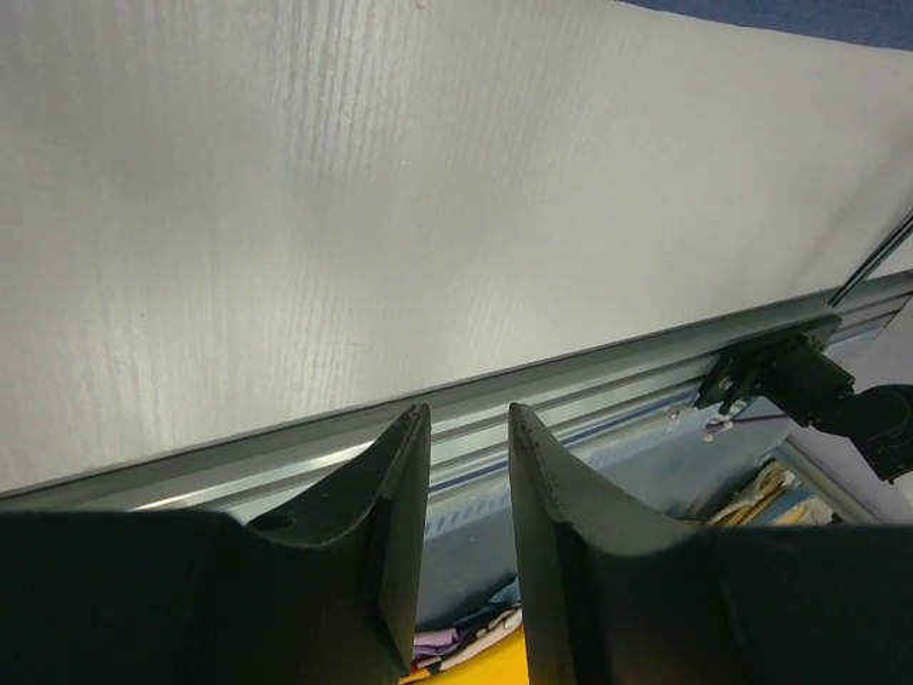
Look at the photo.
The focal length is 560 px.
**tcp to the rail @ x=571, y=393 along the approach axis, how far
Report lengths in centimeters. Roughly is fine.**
13 centimeters

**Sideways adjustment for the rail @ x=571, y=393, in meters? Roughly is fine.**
Right: 0.07 meters

